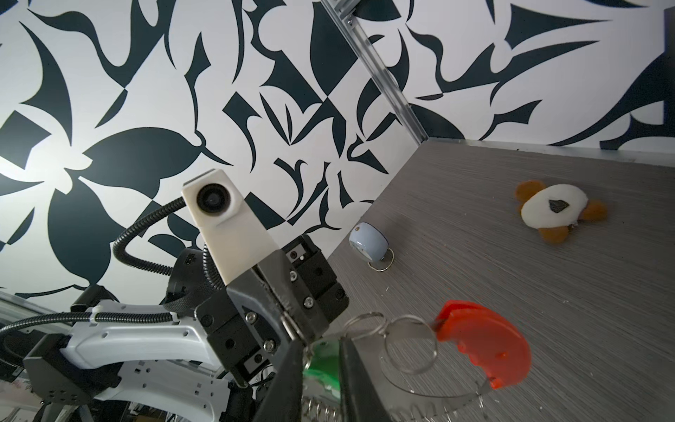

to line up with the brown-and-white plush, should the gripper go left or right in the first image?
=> Right
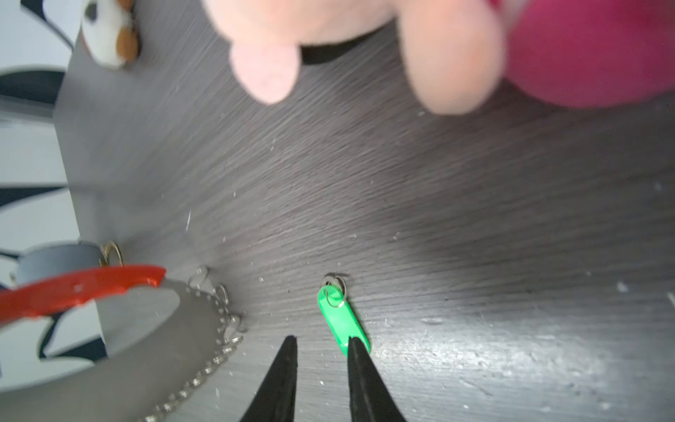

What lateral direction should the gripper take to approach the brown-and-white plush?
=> Left
